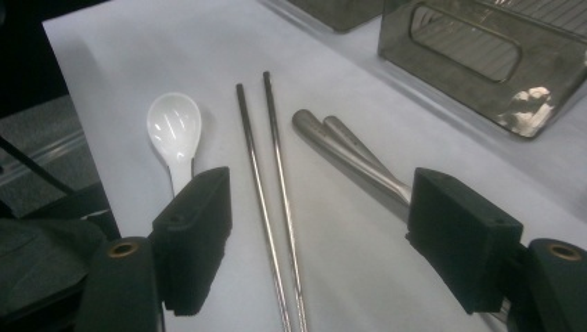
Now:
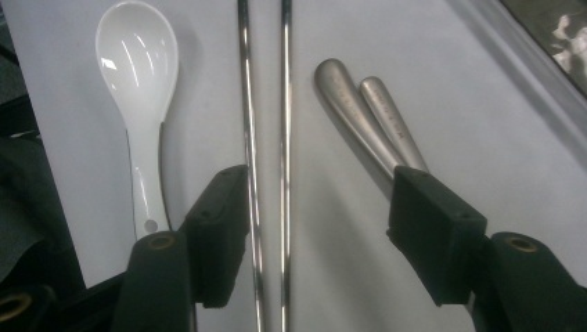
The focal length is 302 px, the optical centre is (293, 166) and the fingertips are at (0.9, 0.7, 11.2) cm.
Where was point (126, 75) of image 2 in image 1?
[166, 132]
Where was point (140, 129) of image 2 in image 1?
[178, 161]
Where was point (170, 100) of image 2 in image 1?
[198, 144]
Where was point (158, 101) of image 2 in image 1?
[189, 145]
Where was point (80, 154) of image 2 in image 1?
[131, 190]
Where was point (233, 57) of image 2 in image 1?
[237, 120]
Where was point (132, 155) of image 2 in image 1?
[173, 178]
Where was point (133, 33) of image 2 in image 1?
[172, 109]
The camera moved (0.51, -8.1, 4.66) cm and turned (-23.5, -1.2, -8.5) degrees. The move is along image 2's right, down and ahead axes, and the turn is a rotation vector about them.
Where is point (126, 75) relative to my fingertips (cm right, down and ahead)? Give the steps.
Match in image 1: (166, 132)
Lens distortion: small
With the camera's turn undone = (166, 132) rotated by (23.5, 1.2, 8.5) degrees = (171, -29)
Shift in y = -29 - 75 = -104 px
Pixels from centre = -29 - 166 = -195 px
Depth = (focal length × move down - pixels from centre × move ahead) / shift = (302 × (-8.1) - (-195) × 4.66) / (-104) = (-2446.2 - (-908.7)) / (-104) = -1537.5 / (-104) = 14.8 cm
Right of the camera = (x - centre x) × depth / focal length = (126 - 293) × 14.8 / 302 = -8.2 cm
Down from the camera = (y - centre y) × depth / focal length = (75 - 166) × 14.8 / 302 = -4.5 cm
From the fingertips = (right, down, depth) - fingertips = (-8.2, -4.5, 14.8) - (0.9, 0.7, 11.2) = (-9.1, -5.2, 3.6) cm
Between the fingers? no
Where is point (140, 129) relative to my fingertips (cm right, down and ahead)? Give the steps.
Match in image 1: (178, 161)
Lens distortion: small
With the camera's turn undone = (178, 161) rotated by (23.5, 1.2, 8.5) degrees = (185, 10)
Shift in y = 10 - 129 = -119 px
Pixels from centre = 10 - 166 = -156 px
Depth = (focal length × move down - pixels from centre × move ahead) / shift = (302 × (-8.1) - (-156) × 4.66) / (-119) = (-2446.2 - (-726.96)) / (-119) = -1719.24 / (-119) = 14.4 cm
Right of the camera = (x - centre x) × depth / focal length = (140 - 293) × 14.4 / 302 = -7.3 cm
Down from the camera = (y - centre y) × depth / focal length = (129 - 166) × 14.4 / 302 = -1.8 cm
From the fingertips = (right, down, depth) - fingertips = (-7.3, -1.8, 14.4) - (0.9, 0.7, 11.2) = (-8.2, -2.5, 3.2) cm
Between the fingers? no
